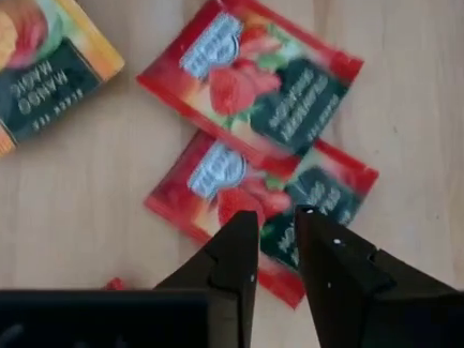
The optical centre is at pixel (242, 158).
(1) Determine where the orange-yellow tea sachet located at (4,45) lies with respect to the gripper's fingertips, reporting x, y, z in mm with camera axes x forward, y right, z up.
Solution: (28, -106, 63)
